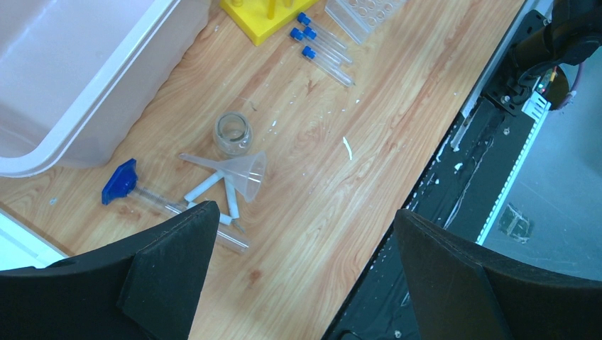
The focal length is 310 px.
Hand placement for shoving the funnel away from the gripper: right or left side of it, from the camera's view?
right
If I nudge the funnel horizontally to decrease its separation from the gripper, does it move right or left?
right
